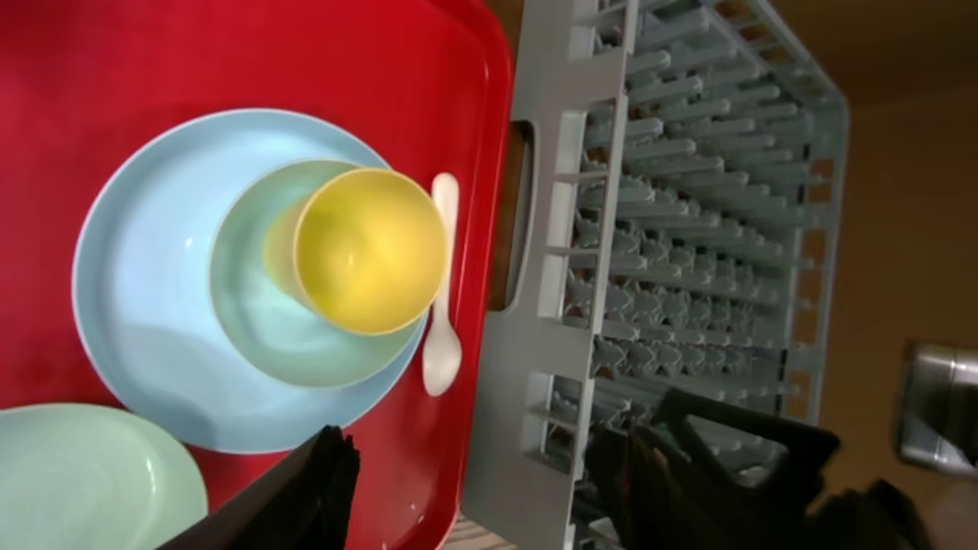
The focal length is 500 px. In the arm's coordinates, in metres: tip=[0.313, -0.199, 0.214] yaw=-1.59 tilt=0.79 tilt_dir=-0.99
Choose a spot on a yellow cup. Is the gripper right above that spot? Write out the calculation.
Yellow cup: at (355, 242)
Spot straight below the gripper: (225, 324)
Gap right in the picture ~ 0.068 m
Gap up in the picture ~ 0.045 m
Picture right, in the arm's axes = (cos(yaw), sin(yaw)) = (cos(-1.59), sin(-1.59)) = (-0.019, -1.000)
Picture up, in the arm's axes = (-sin(yaw), cos(yaw)) = (1.000, -0.019)
Move = gap right * picture right + gap up * picture up = 0.068 * (-0.019, -1.000) + 0.045 * (1.000, -0.019) = (0.044, -0.069) m
Goal = tip + move = (0.313, -0.199) + (0.044, -0.069) = (0.357, -0.268) m
Length of the move = sqrt(0.044**2 + (-0.069)**2) = 0.082 m
Lined up (within 0.02 m)? 0.082 >= 0.02, so no
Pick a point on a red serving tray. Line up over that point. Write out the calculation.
Red serving tray: at (119, 67)
Spot straight below the gripper: (225, 324)
Gap right in the picture ~ -0.043 m
Gap up in the picture ~ 0.124 m
Picture right, in the arm's axes = (cos(yaw), sin(yaw)) = (cos(-1.59), sin(-1.59)) = (-0.019, -1.000)
Picture up, in the arm's axes = (-sin(yaw), cos(yaw)) = (1.000, -0.019)
Move = gap right * picture right + gap up * picture up = -0.043 * (-0.019, -1.000) + 0.124 * (1.000, -0.019) = (0.125, 0.041) m
Goal = tip + move = (0.313, -0.199) + (0.125, 0.041) = (0.438, -0.158) m
Length of the move = sqrt(0.125**2 + 0.041**2) = 0.132 m
Lined up before the move (within 0.02 m)? 0.132 >= 0.02, so no
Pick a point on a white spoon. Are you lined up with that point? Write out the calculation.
White spoon: at (443, 346)
Spot straight below the gripper: (225, 324)
Gap right in the picture ~ 0.141 m
Gap up in the picture ~ -0.026 m
Picture right, in the arm's axes = (cos(yaw), sin(yaw)) = (cos(-1.59), sin(-1.59)) = (-0.019, -1.000)
Picture up, in the arm's axes = (-sin(yaw), cos(yaw)) = (1.000, -0.019)
Move = gap right * picture right + gap up * picture up = 0.141 * (-0.019, -1.000) + (-0.026) * (1.000, -0.019) = (-0.029, -0.141) m
Goal = tip + move = (0.313, -0.199) + (-0.029, -0.141) = (0.284, -0.340) m
Length of the move = sqrt((-0.029)**2 + (-0.141)**2) = 0.144 m
Lined up (within 0.02 m)? 0.144 >= 0.02, so no
